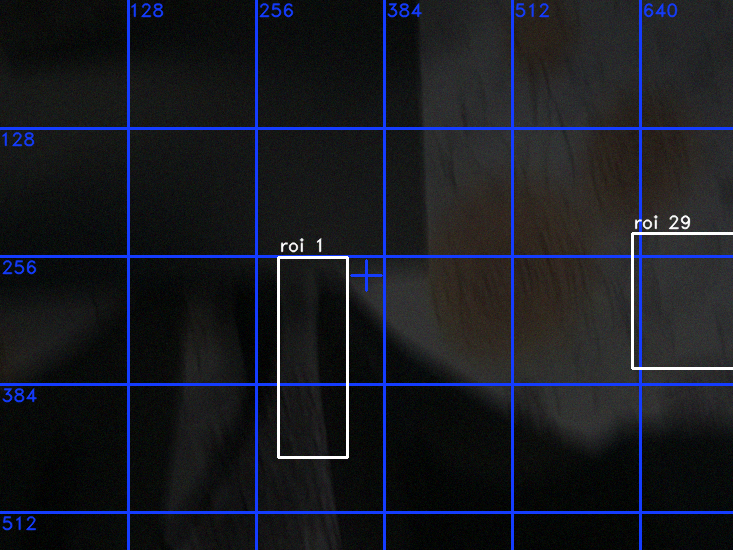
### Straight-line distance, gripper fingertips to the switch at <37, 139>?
The Euclidean distance from the gripper fingertips to the switch at <37, 139> is 2.0 in.

